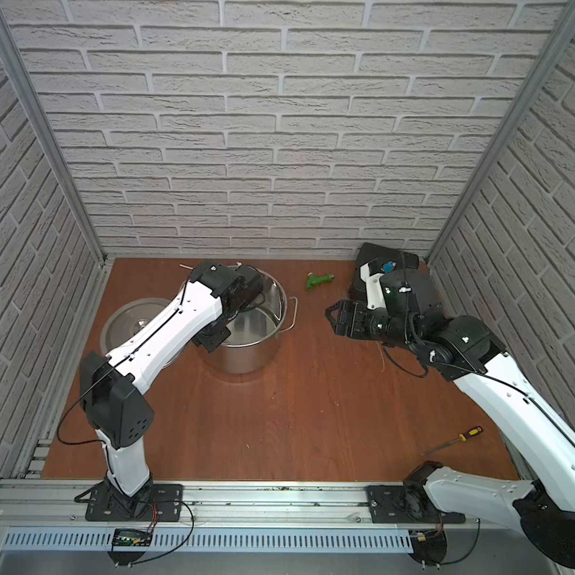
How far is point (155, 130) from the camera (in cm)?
92.2
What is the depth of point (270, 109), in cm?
87.3
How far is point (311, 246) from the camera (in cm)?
123.9
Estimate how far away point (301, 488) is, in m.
0.783
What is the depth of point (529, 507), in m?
0.455
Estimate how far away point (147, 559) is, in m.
0.694
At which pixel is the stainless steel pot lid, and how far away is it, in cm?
(126, 322), 103.4 cm
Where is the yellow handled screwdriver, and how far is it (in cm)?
(461, 438), 84.5 cm
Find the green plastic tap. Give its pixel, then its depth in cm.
(312, 280), 115.5 cm
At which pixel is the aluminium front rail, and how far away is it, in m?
(224, 506), 0.770 m
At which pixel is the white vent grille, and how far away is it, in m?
(92, 540), 0.713 m
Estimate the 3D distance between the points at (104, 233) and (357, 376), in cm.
93.1
